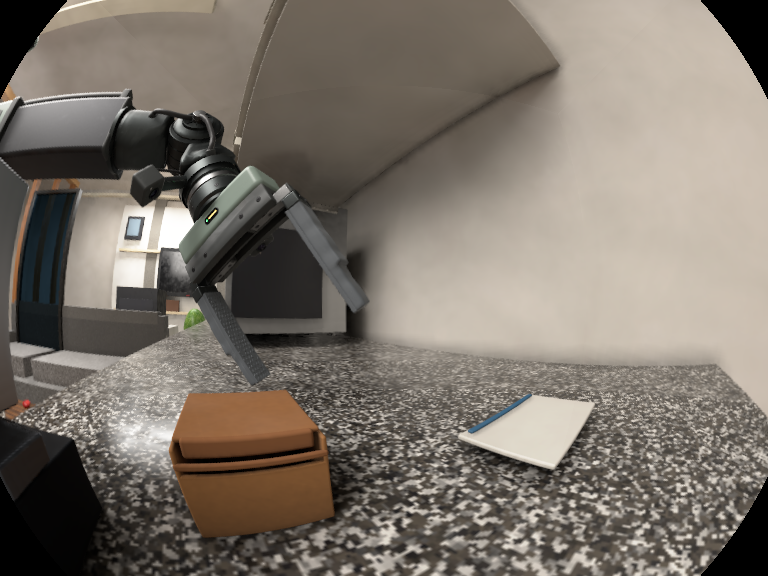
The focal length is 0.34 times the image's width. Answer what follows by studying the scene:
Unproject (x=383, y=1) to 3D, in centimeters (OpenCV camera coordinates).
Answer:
(-0.1, -60.1, 29.8)

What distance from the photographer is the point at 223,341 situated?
0.201 m

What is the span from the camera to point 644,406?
16.5 cm

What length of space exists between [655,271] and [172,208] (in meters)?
4.589

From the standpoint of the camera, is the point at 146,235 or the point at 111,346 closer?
the point at 111,346

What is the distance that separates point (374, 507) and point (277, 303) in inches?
29.36

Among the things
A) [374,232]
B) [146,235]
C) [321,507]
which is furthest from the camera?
[146,235]

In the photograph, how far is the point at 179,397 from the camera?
251mm

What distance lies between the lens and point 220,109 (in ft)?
5.236

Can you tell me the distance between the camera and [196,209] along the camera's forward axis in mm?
180

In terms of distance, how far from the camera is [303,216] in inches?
7.36

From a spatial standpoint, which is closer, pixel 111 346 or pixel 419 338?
pixel 419 338

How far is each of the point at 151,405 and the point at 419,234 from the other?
2.803 feet

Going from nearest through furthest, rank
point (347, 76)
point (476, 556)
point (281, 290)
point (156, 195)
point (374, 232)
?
point (476, 556) → point (156, 195) → point (347, 76) → point (281, 290) → point (374, 232)

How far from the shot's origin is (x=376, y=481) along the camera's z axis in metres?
0.148

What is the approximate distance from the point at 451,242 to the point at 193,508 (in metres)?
0.785

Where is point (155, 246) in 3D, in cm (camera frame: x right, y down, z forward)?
(-329.1, -59.8, 265.2)

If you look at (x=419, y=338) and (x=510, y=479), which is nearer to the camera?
(x=510, y=479)

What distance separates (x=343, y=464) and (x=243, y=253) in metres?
0.209

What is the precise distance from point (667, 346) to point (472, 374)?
41.0 centimetres

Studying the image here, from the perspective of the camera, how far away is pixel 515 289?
570 millimetres

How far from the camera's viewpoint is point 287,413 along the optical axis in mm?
130

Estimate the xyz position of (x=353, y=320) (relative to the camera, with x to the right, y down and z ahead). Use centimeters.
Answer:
(-14.9, 15.9, 124.8)
